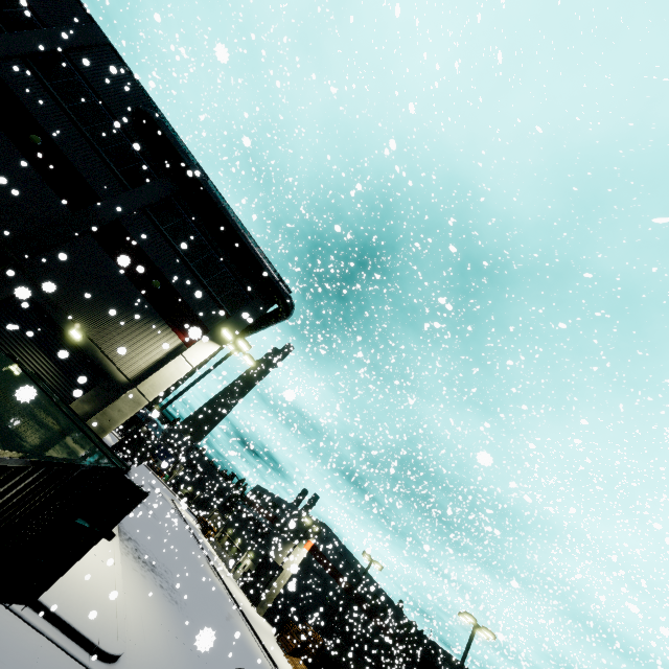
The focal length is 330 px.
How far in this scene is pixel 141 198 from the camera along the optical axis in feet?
56.5

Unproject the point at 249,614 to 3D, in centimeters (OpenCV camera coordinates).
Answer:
(-772, 2533, 3030)

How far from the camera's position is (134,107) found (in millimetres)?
17922

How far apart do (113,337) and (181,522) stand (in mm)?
41894

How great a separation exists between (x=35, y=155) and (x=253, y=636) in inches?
1328

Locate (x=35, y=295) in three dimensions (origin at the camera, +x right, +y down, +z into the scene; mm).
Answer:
(-12954, -1696, 14469)

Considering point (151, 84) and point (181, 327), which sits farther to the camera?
point (181, 327)

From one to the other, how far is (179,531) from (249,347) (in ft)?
107

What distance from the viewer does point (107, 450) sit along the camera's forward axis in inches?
191

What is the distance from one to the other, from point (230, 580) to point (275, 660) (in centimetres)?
1659

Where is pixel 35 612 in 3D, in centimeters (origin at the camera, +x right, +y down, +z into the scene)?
(-697, 646, 779)

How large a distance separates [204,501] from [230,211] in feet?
247

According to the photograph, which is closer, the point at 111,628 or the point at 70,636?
the point at 70,636

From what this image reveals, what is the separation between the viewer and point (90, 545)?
5.21m

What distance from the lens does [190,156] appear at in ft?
62.7

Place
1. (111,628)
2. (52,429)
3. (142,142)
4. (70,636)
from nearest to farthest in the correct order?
(52,429)
(70,636)
(111,628)
(142,142)

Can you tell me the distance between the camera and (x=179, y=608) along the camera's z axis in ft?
54.7

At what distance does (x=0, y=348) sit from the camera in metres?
13.9

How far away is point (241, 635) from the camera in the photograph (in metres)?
23.1

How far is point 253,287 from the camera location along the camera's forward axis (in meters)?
20.1

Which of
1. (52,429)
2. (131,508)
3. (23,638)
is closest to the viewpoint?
(52,429)

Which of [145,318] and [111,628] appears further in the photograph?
[145,318]

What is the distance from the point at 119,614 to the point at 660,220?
52.5 feet
